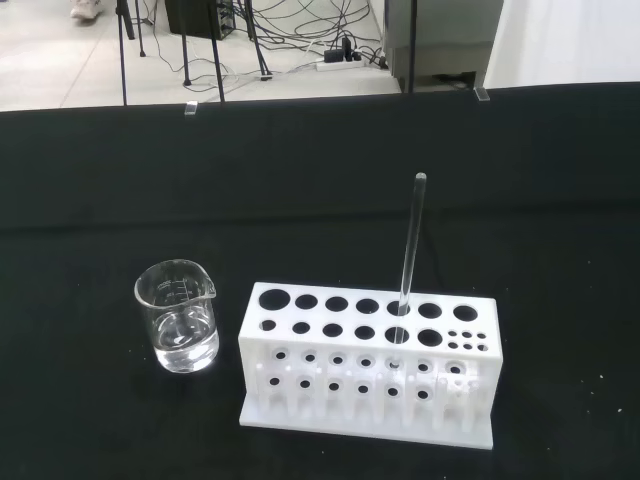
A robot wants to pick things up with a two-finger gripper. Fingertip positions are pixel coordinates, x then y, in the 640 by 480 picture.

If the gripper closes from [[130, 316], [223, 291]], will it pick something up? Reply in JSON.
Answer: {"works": true}

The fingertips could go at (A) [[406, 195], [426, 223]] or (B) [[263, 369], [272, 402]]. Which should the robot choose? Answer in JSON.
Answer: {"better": "A", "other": "finger_hits_object"}

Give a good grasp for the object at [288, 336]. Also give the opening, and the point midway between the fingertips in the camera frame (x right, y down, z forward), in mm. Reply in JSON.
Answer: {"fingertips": [[392, 217], [410, 192]], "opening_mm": 35, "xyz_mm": [59, -27, 457]}

